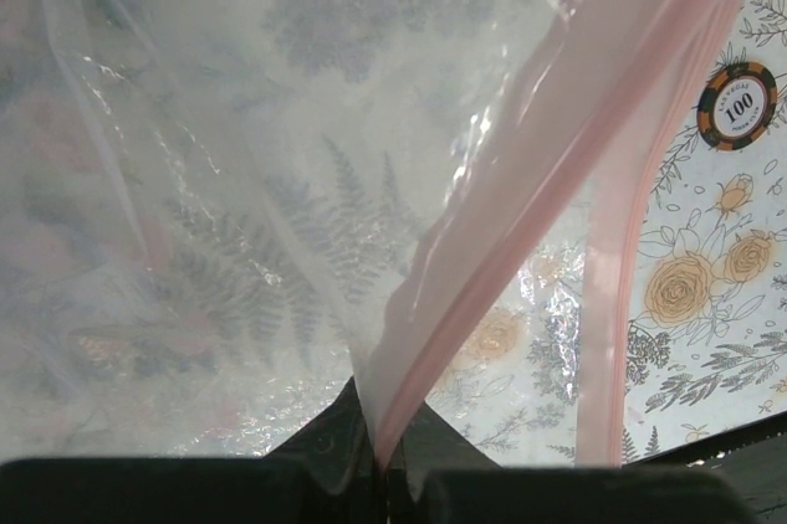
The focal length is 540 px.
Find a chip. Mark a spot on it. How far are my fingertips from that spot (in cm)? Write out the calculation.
Where the fingertips would meet: pixel (382, 371), depth ≈ 14.9 cm
Chip: pixel (737, 102), depth ≈ 25.2 cm
Forward = object depth - fingertip depth = 25.2 - 14.9 = 10.3 cm
Right of the fingertips ≈ 16.7 cm
Down from the fingertips ≈ -11.5 cm
Total distance = √(forward² + right² + down²) = √(10.3² + 16.7² + (-11.5)²) = 22.7 cm
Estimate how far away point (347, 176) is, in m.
0.235
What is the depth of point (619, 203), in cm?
26.9
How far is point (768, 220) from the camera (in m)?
0.280
